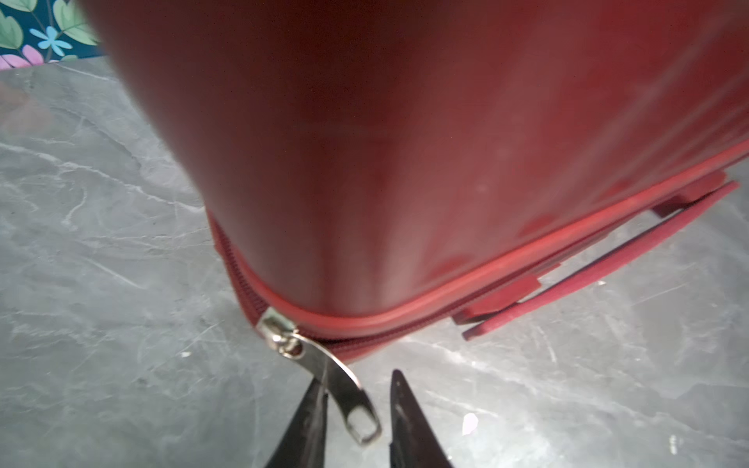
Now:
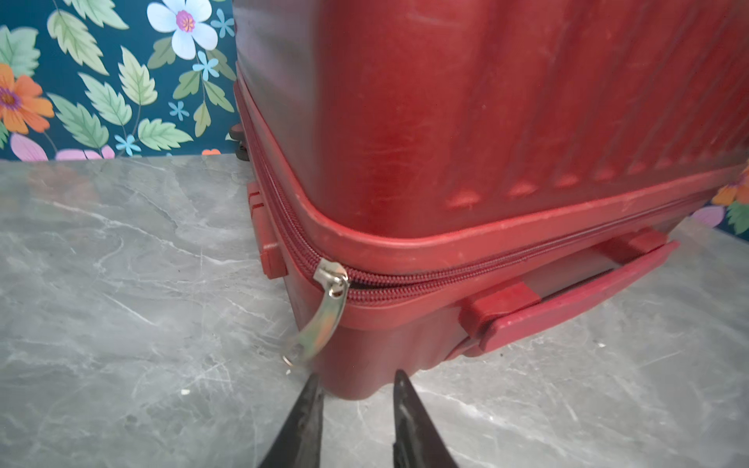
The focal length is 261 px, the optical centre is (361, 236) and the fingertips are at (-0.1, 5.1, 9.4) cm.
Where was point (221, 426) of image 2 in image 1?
[223, 383]
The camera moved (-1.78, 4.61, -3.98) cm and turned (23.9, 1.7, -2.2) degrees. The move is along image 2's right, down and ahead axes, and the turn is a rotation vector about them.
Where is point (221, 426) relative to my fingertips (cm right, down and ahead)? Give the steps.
In image 1: (223, 383)
Lens distortion: small
Corrected for the turn = (223, 383) rotated by (-23.9, -1.7, 2.2) degrees = (136, 583)
Shift in y = 583 - 426 = 157 px
Pixels from centre = 583 - 236 = 347 px
Depth = (focal length · move down - pixels from centre · move ahead) / shift = (261 · 4.61 - 347 · (-3.98)) / 157 = (1203.21 - (-1381.06)) / 157 = 2584.27 / 157 = 16.5 cm
Right of the camera ≈ -8.9 cm
Down from the camera ≈ 11.4 cm
From the fingertips = (right, down, depth) - fingertips = (-8.9, 11.4, 16.5) - (-0.1, 5.1, 9.4) = (-8.8, 6.3, 7.1) cm
Would closing now pinch that exact spot? no
